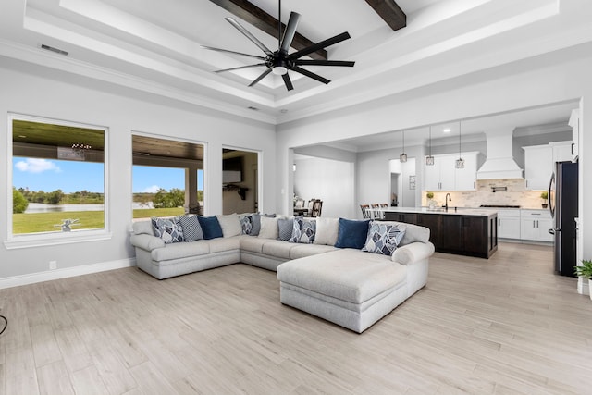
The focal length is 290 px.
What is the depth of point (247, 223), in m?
5.680
